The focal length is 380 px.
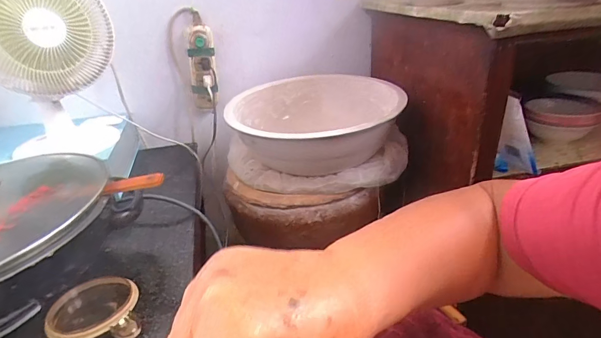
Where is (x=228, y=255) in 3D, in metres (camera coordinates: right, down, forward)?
(-0.039, 0.047, 0.203)

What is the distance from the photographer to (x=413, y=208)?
12.97 inches

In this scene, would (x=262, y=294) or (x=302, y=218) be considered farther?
(x=302, y=218)

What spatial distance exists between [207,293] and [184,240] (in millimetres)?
422

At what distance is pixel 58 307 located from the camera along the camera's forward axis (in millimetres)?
436

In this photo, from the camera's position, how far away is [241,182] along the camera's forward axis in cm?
72.1

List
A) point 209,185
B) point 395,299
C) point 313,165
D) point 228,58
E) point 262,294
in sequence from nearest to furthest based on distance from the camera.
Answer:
point 262,294
point 395,299
point 313,165
point 209,185
point 228,58

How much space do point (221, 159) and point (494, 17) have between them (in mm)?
571

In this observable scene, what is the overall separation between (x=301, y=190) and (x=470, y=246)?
39.8 cm

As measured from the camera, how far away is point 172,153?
0.88 m

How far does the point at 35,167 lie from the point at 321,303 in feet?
1.76

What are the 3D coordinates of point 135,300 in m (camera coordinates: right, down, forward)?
(-0.199, 0.158, 0.453)

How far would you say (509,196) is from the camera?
1.063 feet

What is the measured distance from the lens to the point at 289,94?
0.85 meters

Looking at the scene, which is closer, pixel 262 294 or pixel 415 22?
pixel 262 294

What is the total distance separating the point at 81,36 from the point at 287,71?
52.3 centimetres

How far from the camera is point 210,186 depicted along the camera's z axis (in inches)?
33.25

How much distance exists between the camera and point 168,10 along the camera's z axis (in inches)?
31.52

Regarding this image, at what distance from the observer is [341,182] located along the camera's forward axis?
0.68 m

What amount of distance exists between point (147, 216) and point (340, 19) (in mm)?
578

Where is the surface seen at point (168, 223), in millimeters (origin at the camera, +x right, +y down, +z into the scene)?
(-216, 89, 617)

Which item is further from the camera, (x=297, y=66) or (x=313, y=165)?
(x=297, y=66)

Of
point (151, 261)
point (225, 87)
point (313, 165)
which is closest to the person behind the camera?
point (151, 261)
